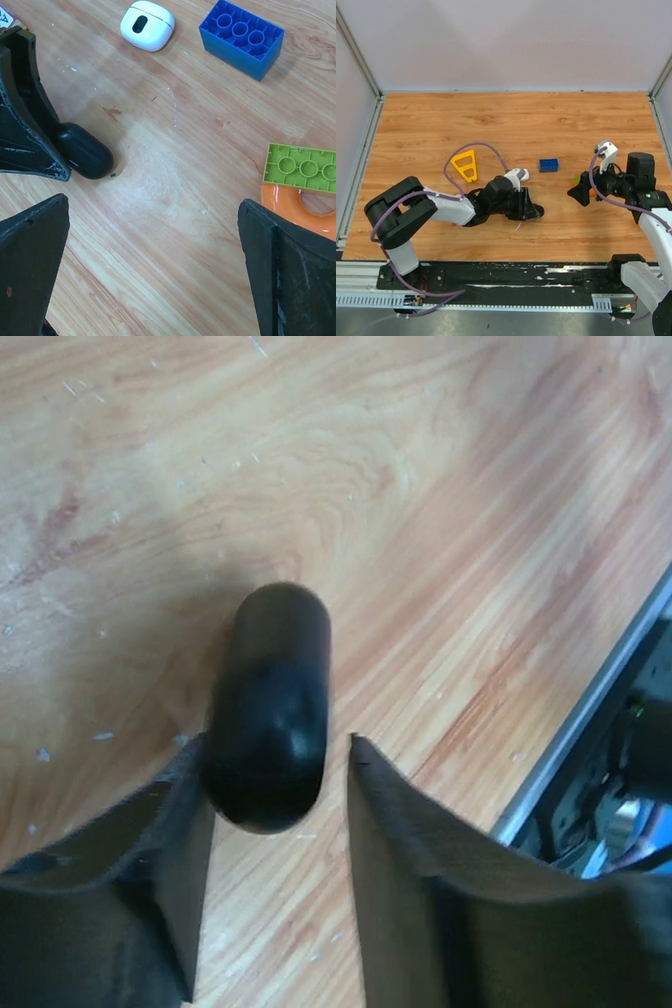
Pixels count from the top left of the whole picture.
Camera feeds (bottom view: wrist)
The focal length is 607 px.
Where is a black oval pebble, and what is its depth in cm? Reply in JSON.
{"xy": [272, 693], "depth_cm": 11.3}
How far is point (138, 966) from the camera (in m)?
0.071
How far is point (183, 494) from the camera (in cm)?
14.5
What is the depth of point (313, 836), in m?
0.194
